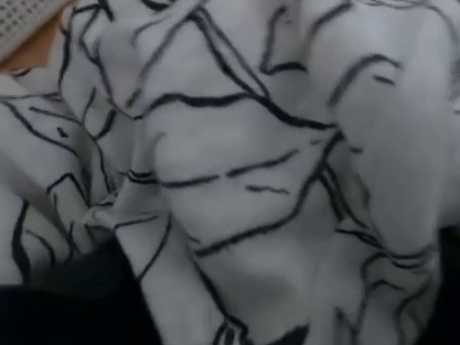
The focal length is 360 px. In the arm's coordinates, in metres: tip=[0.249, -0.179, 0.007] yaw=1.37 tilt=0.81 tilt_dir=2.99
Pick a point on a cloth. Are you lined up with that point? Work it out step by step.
Cloth: pixel (275, 117)
Going straight down, the gripper lands at: (279, 215)
Gap right in the image ≈ -0.003 m
Gap up in the image ≈ 0.008 m
Image right, in the arm's axes = (cos(yaw), sin(yaw)) = (cos(1.37), sin(1.37)) = (0.199, 0.980)
Image up, in the arm's axes = (-sin(yaw), cos(yaw)) = (-0.980, 0.199)
Move = gap right × image right + gap up × image up = -0.003 × (0.199, 0.980) + 0.008 × (-0.980, 0.199) = (-0.008, -0.001) m
New position = tip + move = (0.249, -0.179) + (-0.008, -0.001) = (0.241, -0.180) m
Length of the move = √((-0.008)² + (-0.001)²) = 0.008 m
Lined up (within 0.02 m)? 0.008 < 0.02, so yes
